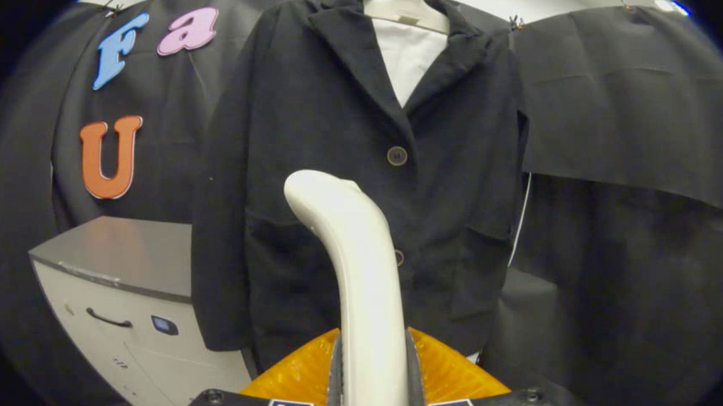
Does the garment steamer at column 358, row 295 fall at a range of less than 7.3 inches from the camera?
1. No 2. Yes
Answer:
2
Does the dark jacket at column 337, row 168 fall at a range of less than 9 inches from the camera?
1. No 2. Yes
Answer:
1
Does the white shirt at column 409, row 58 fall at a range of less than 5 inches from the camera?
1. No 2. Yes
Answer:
1
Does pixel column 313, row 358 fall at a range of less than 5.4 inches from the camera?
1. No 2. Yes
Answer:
2
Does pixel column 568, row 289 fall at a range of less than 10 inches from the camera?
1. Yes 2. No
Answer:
2
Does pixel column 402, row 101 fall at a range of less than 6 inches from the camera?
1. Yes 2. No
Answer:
2
